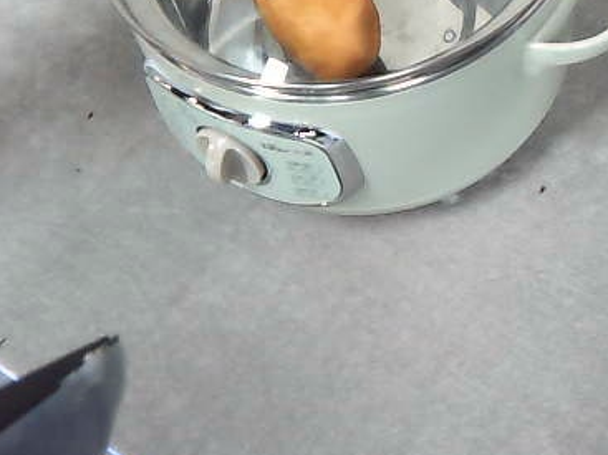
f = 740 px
Which is the far one, the spot at pixel (353, 381) or the spot at pixel (106, 440)?
1: the spot at pixel (353, 381)
2: the spot at pixel (106, 440)
Answer: 1
Let me know the depth of the spot at pixel (24, 331).
1: 0.464m
2: 0.225m
Answer: 1
How much distance separates the camera from the spot at pixel (403, 258)?
1: 0.227m
2: 0.431m
Answer: 2
depth check: the spot at pixel (395, 287) vs the spot at pixel (194, 55), which is farther
1: the spot at pixel (395, 287)
2: the spot at pixel (194, 55)
Answer: 1
Determine the distance from the spot at pixel (395, 287) to the spot at pixel (353, 381).
1: 0.014m
2: 0.028m
3: 0.121m
4: 0.058m
Answer: 4
